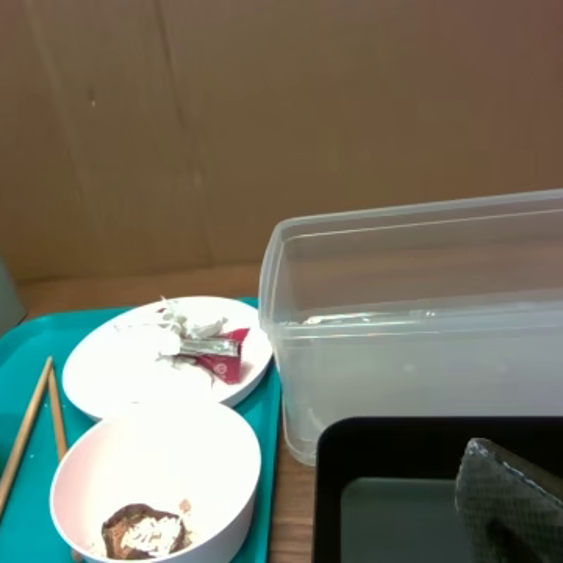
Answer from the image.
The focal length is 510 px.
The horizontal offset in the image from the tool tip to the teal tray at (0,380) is 20.7 cm to the left.
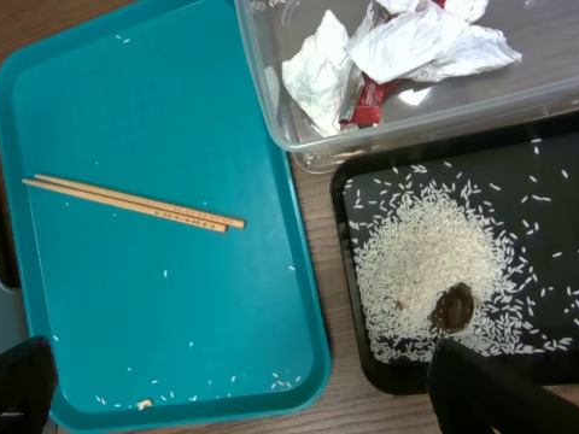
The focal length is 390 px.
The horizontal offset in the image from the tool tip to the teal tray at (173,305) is 6.8 cm to the left.
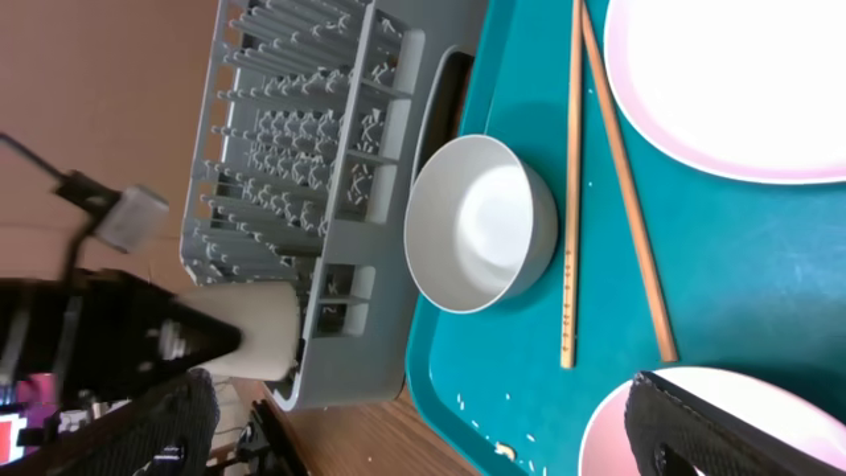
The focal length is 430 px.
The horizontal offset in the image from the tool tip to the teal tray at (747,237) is 15.8 cm to the right.
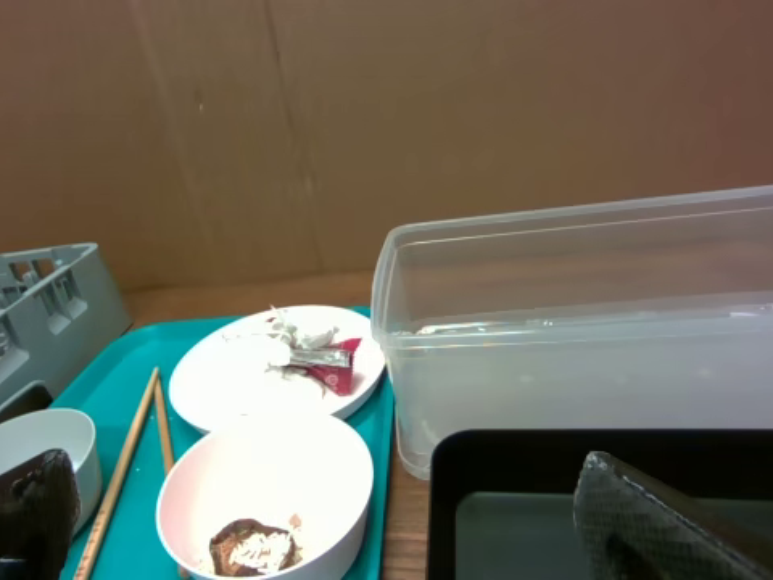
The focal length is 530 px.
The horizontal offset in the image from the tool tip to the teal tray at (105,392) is 20.6 cm to the left.
